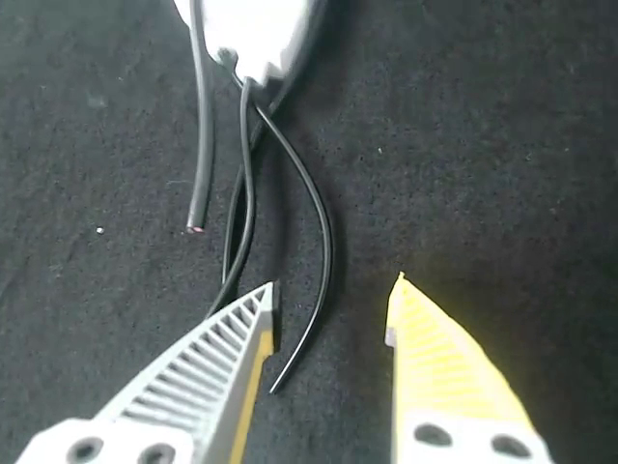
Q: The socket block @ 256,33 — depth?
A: 14.4 centimetres
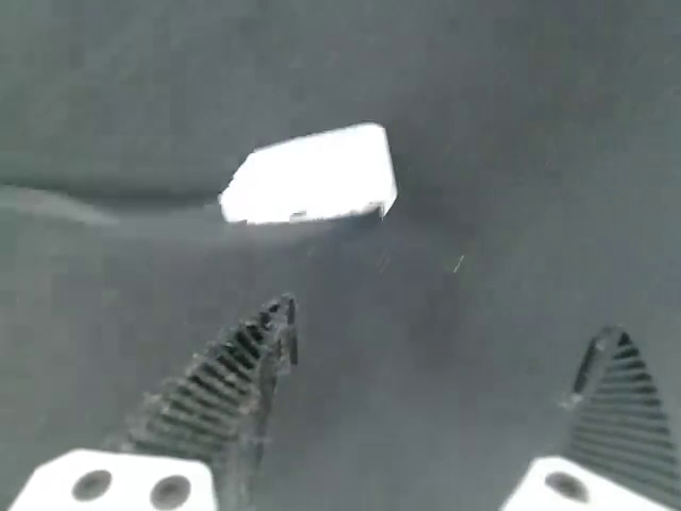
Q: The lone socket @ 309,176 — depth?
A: 17.8 centimetres
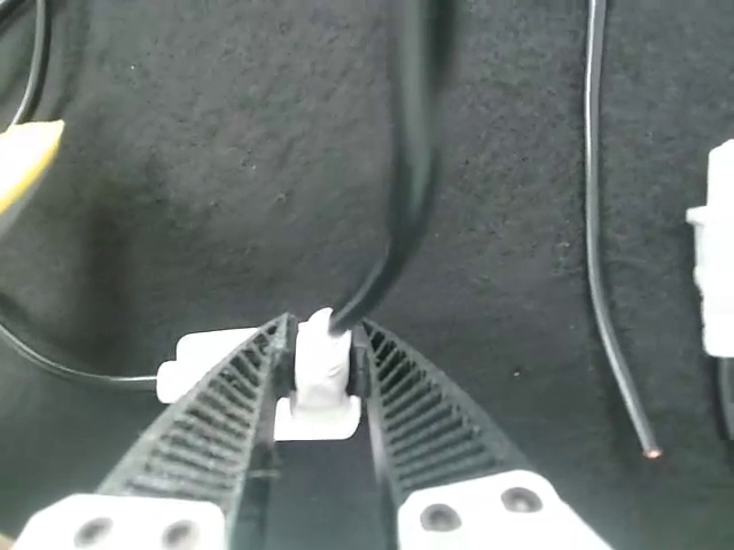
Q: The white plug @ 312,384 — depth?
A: 12.0 centimetres
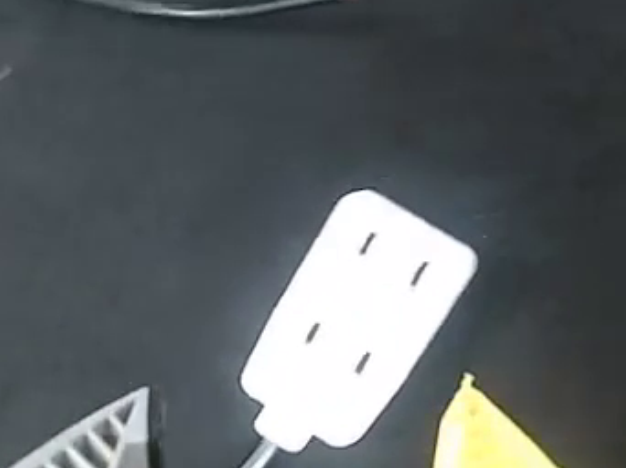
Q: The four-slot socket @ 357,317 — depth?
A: 18.0 centimetres
